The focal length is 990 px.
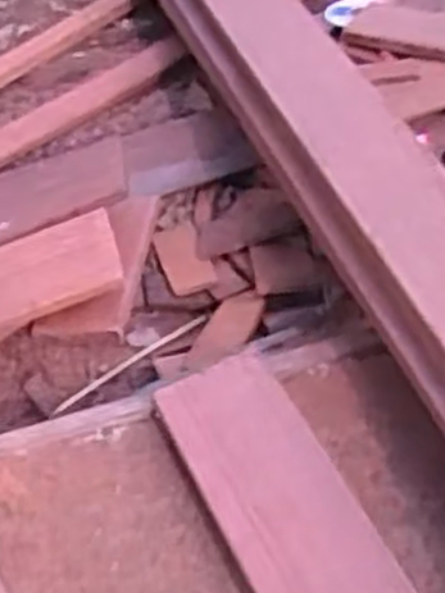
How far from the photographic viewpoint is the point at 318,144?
1.936 ft

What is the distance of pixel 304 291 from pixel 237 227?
0.081 m

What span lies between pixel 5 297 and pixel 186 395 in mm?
175

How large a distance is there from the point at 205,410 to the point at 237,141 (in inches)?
12.14

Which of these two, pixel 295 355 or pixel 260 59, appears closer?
pixel 295 355

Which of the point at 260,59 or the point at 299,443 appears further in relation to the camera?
the point at 260,59

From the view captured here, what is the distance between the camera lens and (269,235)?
2.266 ft

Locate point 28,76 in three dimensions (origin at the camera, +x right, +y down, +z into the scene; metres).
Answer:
(-0.175, -0.199, 0.879)

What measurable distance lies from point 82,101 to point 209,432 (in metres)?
0.421

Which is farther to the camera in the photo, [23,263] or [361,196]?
[23,263]

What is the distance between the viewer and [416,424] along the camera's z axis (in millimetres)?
525

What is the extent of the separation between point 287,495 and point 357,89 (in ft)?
0.910

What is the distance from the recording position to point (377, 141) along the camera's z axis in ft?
1.921

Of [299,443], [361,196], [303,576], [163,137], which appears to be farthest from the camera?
[163,137]

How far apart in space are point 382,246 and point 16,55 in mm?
507

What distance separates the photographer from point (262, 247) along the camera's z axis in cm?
68.6

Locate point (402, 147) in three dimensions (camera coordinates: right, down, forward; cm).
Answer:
(10.5, -8.7, 57.9)

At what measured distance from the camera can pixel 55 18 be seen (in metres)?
0.948

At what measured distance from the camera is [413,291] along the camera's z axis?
49.5cm

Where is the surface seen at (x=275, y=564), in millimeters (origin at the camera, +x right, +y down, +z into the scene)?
(24, 123, 461)

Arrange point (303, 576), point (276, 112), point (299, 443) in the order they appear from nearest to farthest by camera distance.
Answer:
point (303, 576) < point (299, 443) < point (276, 112)

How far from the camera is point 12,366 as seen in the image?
660 mm

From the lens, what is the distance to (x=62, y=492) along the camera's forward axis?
20.49 inches
